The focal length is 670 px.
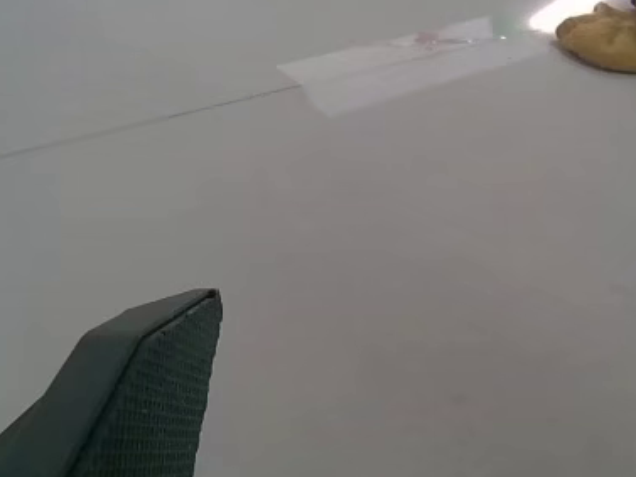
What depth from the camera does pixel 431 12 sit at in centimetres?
45.8

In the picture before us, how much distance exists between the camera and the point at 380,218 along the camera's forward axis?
10.86 inches

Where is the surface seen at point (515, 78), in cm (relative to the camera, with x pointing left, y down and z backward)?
(-11.6, -9.4, -38.6)

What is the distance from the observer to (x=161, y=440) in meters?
0.079

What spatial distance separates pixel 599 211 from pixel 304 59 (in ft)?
0.626

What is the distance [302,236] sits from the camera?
265 millimetres

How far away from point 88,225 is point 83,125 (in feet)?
0.254

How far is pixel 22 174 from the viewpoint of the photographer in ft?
0.961

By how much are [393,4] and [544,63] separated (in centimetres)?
11.8

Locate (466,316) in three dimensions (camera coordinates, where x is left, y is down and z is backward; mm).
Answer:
(-53, 28, -234)

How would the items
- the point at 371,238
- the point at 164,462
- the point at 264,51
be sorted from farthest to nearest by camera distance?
the point at 264,51
the point at 371,238
the point at 164,462

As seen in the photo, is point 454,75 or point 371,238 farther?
point 454,75

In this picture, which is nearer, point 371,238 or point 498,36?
point 371,238

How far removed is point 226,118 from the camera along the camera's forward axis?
0.335m

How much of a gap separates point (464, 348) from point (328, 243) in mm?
70

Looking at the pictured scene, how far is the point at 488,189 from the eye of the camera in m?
0.295

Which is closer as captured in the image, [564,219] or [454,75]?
[564,219]

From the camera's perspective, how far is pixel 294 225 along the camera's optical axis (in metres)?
0.271

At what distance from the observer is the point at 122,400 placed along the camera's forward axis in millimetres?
69

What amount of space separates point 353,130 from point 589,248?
12.8 centimetres

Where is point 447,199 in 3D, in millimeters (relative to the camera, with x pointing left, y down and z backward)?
(-57, -17, -288)

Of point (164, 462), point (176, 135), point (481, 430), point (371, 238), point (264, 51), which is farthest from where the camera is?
point (264, 51)

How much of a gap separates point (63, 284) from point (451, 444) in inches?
5.68
